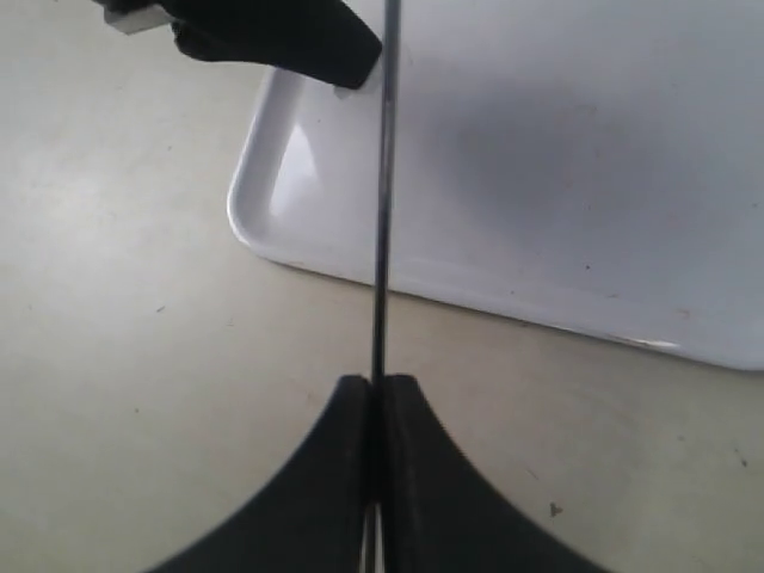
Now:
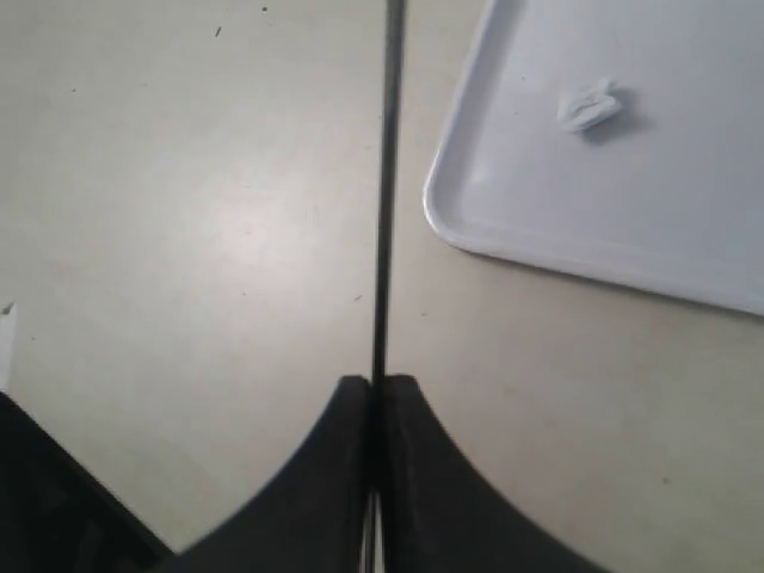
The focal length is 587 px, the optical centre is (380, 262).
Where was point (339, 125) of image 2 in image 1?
[136, 122]
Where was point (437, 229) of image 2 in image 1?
[242, 238]
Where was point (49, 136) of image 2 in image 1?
out of view
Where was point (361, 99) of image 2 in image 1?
[159, 95]
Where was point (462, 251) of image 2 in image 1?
[268, 261]
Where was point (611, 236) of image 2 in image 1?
[403, 247]
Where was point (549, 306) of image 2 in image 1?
[349, 314]
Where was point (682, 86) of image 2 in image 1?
[462, 107]
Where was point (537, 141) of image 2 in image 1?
[338, 151]
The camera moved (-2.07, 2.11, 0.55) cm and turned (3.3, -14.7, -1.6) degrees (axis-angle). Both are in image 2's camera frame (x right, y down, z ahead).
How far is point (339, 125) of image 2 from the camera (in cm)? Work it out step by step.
Match in image 1: (136, 122)
Lens distortion: small
Corrected for the turn = (136, 122) rotated by (-3.3, 14.7, 1.6) degrees = (304, 161)
Shift in y = 161 - 125 = 36 px
Pixels from centre = 161 - 262 = -101 px
Depth = (focal length × move down - pixels from centre × move ahead) / shift = (587 × 2.11 - (-101) × 0.55) / 36 = (1238.57 - (-55.55)) / 36 = 1294.12 / 36 = 35.9 cm
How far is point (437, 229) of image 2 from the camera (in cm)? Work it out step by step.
Match in image 1: (242, 238)
Lens distortion: small
Corrected for the turn = (242, 238) rotated by (-3.3, 14.7, 1.6) degrees = (395, 271)
Shift in x = 395 - 437 = -42 px
Pixels from centre = 395 - 380 = 15 px
Depth = (focal length × move right - pixels from centre × move ahead) / shift = (587 × (-2.07) - 15 × 0.55) / (-42) = (-1215.09 - 8.25) / (-42) = -1223.34 / (-42) = 29.1 cm
